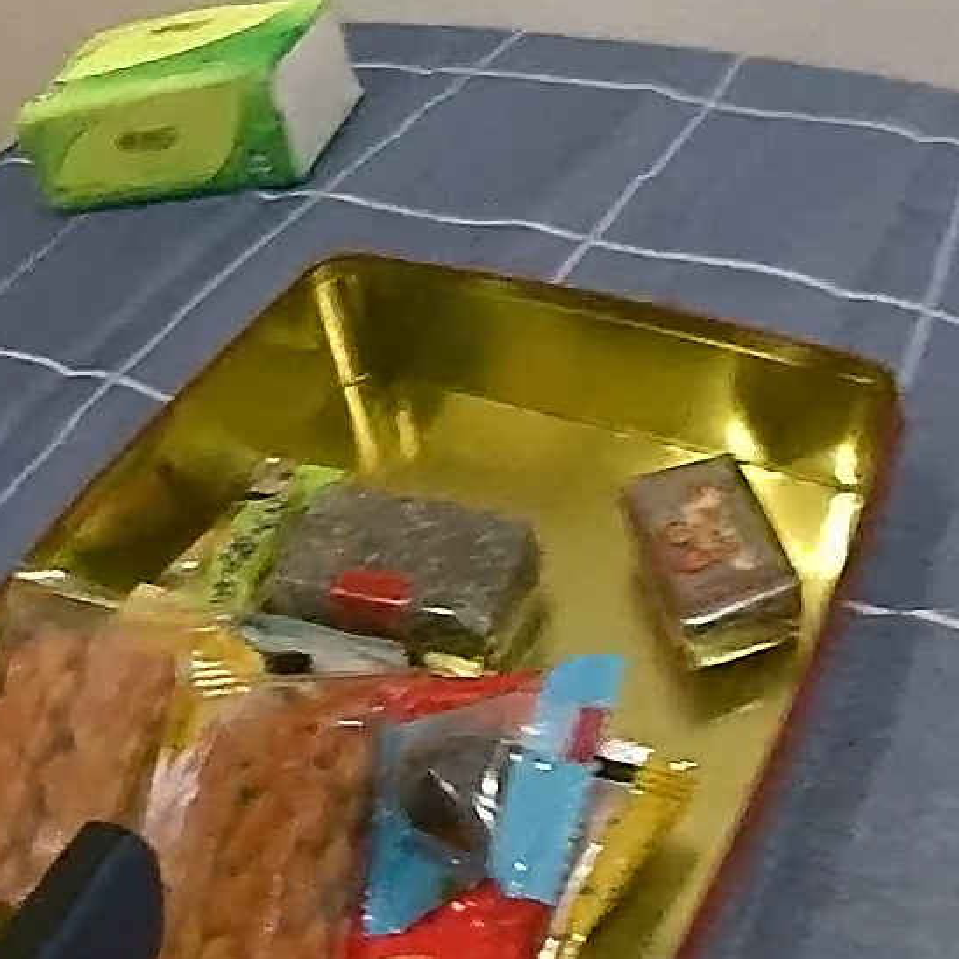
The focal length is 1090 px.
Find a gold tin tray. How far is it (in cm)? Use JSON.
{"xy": [530, 339], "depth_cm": 30.4}
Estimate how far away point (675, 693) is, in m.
0.255
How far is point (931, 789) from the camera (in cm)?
23.1
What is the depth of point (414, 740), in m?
0.185
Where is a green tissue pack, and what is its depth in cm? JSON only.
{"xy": [183, 95], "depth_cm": 40.8}
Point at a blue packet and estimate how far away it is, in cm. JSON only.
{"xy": [544, 795], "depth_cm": 16.8}
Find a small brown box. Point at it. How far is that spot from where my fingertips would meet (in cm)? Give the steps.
Where the fingertips would meet: pixel (598, 825), depth ≈ 12.9 cm
Small brown box: pixel (714, 551), depth ≈ 25.3 cm
Ahead = object depth - fingertip depth = 25.3 - 12.9 = 12.4 cm
Right of the fingertips ≈ 2.8 cm
Down from the fingertips ≈ -3.1 cm
Distance = sqrt(ahead^2 + right^2 + down^2) = sqrt(12.4^2 + 2.8^2 + (-3.1)^2) = 13.1 cm
